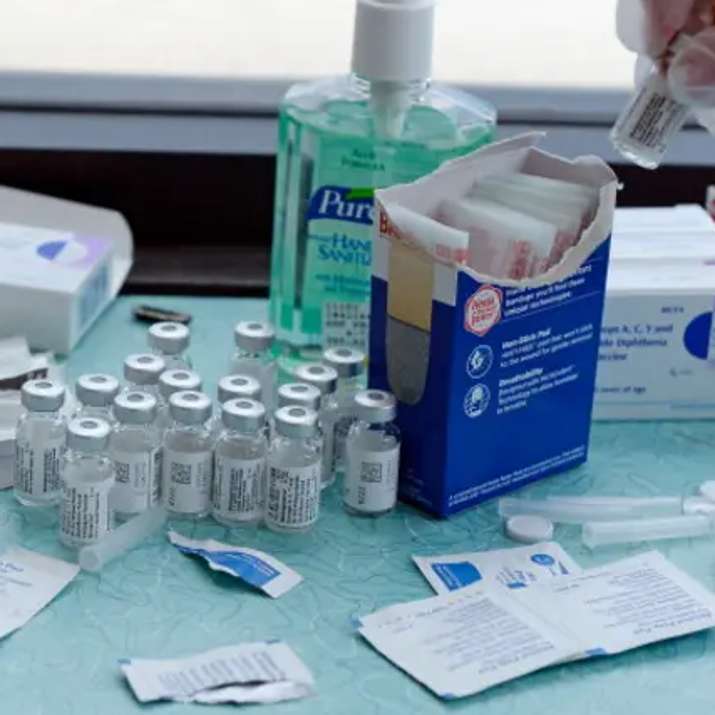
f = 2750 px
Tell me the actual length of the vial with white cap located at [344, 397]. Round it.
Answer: 4 cm.
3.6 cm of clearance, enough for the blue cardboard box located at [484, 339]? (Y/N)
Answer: N.
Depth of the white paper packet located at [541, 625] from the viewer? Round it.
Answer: 74 cm.
